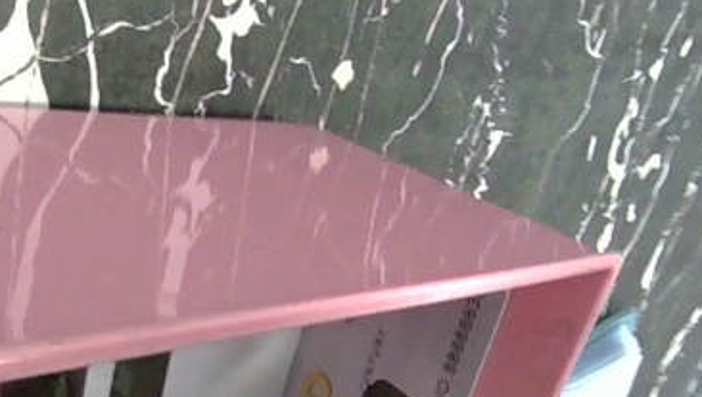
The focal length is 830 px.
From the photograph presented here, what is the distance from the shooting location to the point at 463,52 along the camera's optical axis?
0.722 ft

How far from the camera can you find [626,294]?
1.320ft

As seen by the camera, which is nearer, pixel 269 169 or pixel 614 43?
pixel 269 169

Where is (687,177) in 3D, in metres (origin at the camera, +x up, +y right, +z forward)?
(0.008, 0.147, 0.396)

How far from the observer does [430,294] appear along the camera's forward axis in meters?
0.111

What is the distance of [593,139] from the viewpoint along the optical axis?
302 mm

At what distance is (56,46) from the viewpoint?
0.429 feet

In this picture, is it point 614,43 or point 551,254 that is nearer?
point 551,254

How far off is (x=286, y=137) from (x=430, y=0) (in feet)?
0.189

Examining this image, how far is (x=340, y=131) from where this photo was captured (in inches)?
7.68

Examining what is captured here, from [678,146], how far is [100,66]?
29.1 centimetres

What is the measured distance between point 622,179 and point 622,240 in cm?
3.9

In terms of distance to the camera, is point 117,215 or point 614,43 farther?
point 614,43

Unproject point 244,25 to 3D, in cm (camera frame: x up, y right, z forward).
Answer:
(3.2, -2.1, 16.0)

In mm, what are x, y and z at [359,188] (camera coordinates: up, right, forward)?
(1, 1, 141)

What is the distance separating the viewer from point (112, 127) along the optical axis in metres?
0.134

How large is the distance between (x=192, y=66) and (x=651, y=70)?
21.0cm

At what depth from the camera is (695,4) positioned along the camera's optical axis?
12.61 inches

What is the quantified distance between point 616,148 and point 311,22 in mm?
181

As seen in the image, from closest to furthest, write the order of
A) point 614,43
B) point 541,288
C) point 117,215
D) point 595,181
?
point 117,215 < point 541,288 < point 614,43 < point 595,181

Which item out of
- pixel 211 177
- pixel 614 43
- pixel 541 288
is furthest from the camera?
pixel 614 43

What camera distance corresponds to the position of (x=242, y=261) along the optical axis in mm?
97
